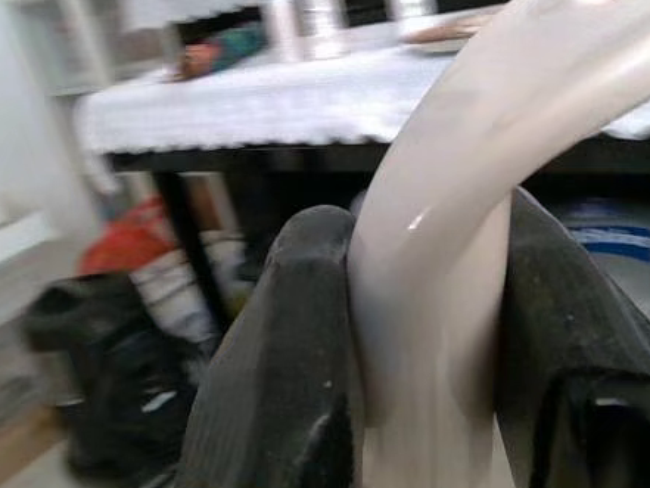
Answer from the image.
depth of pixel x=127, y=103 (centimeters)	105.2
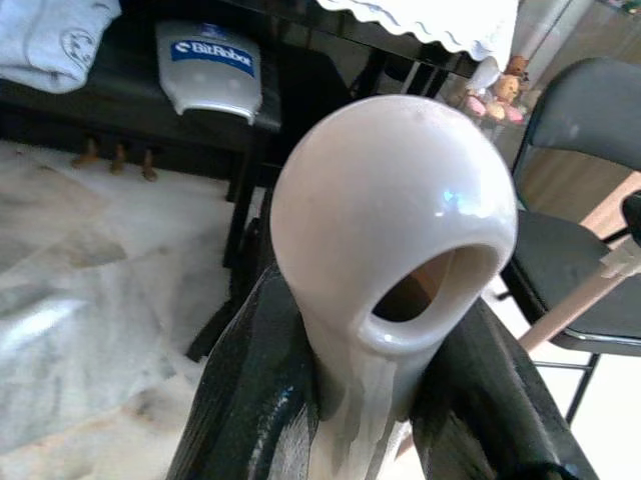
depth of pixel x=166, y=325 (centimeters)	89.0
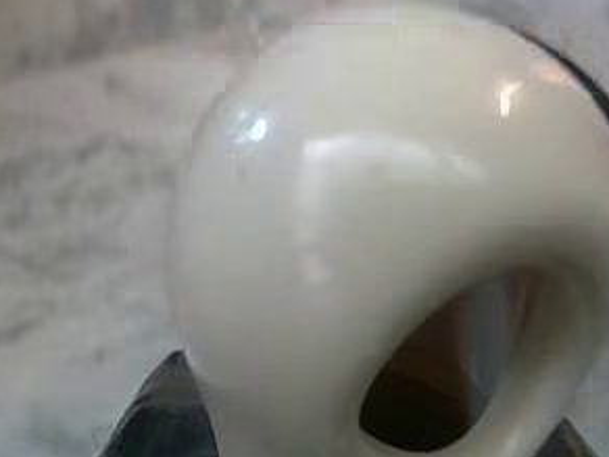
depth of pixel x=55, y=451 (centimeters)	73.2
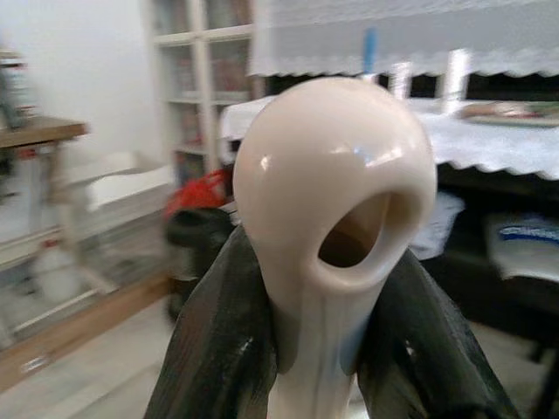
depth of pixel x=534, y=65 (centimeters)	89.6
